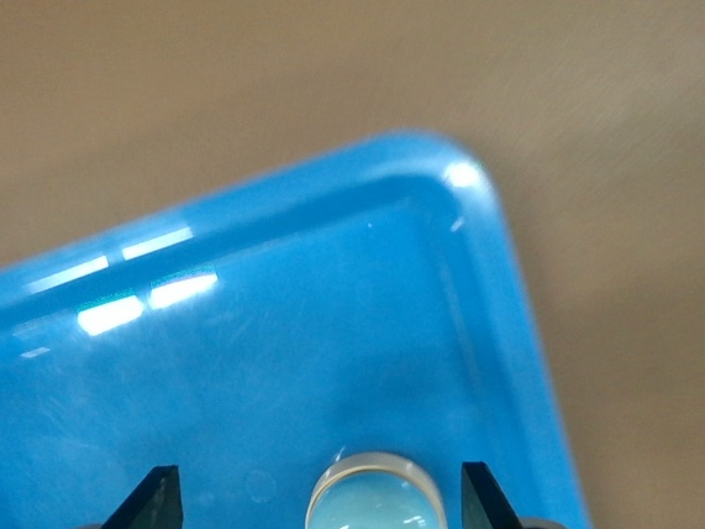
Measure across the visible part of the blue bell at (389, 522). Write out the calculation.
True size ≈ 6.2 cm
Edge pixels: (305, 522), (446, 522)
Size in the image = 446 − 305 = 141 px
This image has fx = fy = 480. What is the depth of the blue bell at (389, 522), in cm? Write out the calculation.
Distance = focal length × true size ÷ size in the image = 480 × 6.2 ÷ 141 = 21.1 cm
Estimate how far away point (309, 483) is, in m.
0.230
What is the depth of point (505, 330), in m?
0.182
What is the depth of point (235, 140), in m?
0.215
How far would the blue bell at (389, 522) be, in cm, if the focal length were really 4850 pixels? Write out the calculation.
Distance = focal length × true size ÷ size in the image = 4850 × 6.2 ÷ 141 = 213.3 cm
